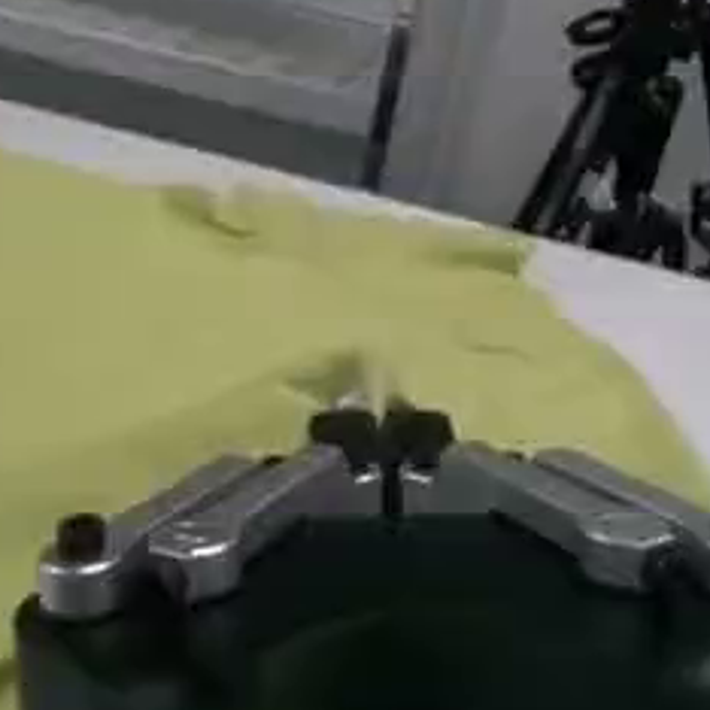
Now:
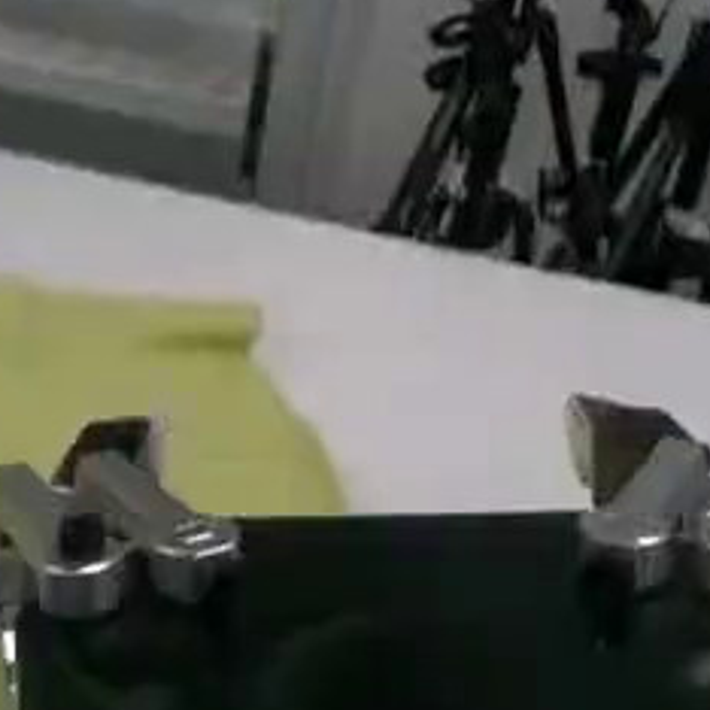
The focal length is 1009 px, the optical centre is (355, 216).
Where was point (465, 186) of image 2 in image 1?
[613, 195]
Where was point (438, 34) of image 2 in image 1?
[577, 32]
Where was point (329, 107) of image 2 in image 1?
[452, 110]
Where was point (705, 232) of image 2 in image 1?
out of view
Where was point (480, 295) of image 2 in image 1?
[690, 324]
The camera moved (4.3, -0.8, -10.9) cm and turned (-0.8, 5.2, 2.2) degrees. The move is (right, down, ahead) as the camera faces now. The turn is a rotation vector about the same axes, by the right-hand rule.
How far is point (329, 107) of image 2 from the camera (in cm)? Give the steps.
Same point in image 1: (452, 110)
Lens distortion: small
Without the rotation = (452, 110) rotated by (0.8, -5.2, -2.2) degrees = (356, 94)
Shift in x = 356 - 329 = 27 px
Pixels from centre = 356 - 355 = 1 px
Depth = (focal length * move right - pixels from centre * move ahead) / shift = (1009 * 4.3 - 1 * (-10.9)) / 27 = (4338.7 - (-10.9)) / 27 = 4349.6 / 27 = 161.1 cm
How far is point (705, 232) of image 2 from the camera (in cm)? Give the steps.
Same point in image 1: out of view, so can't triangulate
Depth ≈ 129.7 cm
